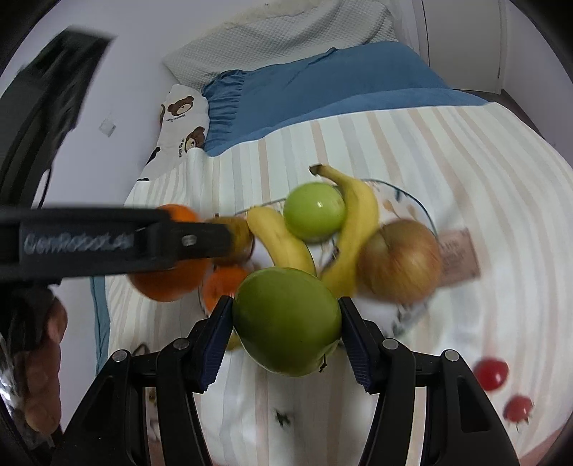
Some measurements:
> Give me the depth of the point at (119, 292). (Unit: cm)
32.5 cm
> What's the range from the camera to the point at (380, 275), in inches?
5.4 in
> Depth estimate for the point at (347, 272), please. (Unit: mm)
175 mm
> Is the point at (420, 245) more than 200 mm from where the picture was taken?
No
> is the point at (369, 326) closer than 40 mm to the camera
No
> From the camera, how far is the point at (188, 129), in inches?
37.3 in
